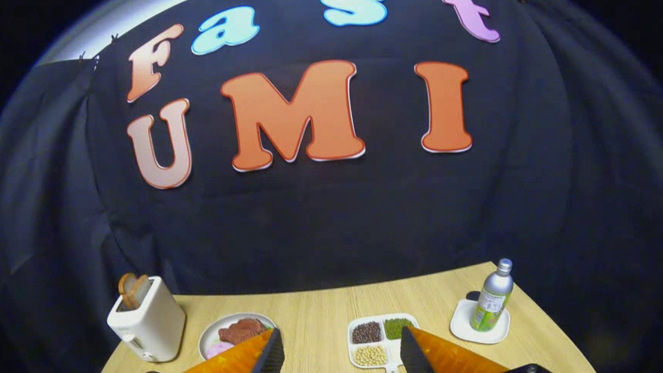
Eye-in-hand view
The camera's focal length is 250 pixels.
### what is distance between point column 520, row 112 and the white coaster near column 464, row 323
0.686 m.

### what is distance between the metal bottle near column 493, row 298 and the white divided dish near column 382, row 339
0.242 m.

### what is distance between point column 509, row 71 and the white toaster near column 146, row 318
1.191 m.

